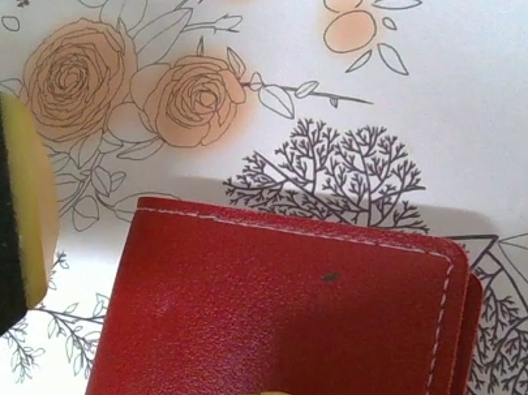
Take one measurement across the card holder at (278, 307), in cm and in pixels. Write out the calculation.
Actual size ≈ 7.1 cm
Opposite edges: (101, 336), (465, 388)
Size in the image = √((465 − 101)² + (388 − 336)²) = 368 px
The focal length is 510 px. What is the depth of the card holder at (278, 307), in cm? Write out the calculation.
Distance from the camera = focal length × actual size ÷ size in the image = 510 × 7.1 ÷ 368 = 9.8 cm
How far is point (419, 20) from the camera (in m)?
0.106
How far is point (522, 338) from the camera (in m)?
0.090
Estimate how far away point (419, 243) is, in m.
0.086
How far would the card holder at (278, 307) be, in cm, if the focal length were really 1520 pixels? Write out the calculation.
Distance from the camera = focal length × actual size ÷ size in the image = 1520 × 7.1 ÷ 368 = 29.3 cm
